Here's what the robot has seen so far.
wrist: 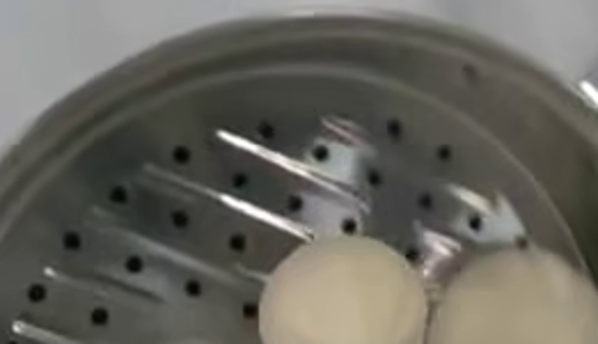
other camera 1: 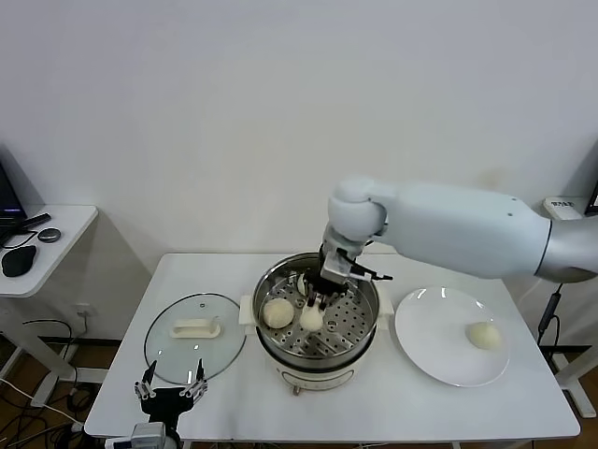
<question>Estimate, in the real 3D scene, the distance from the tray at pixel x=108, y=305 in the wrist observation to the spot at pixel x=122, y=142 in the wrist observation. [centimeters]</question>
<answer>roughly 6.3 cm</answer>
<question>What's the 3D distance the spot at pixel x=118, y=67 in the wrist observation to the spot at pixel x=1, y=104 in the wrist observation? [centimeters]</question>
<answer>roughly 22.7 cm</answer>
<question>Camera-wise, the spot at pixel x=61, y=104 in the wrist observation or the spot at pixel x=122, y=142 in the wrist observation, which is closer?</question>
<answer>the spot at pixel x=61, y=104 in the wrist observation</answer>
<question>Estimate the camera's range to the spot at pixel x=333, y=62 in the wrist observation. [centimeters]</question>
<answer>roughly 29.9 cm</answer>
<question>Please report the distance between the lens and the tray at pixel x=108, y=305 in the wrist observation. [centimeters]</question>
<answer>roughly 29.4 cm</answer>
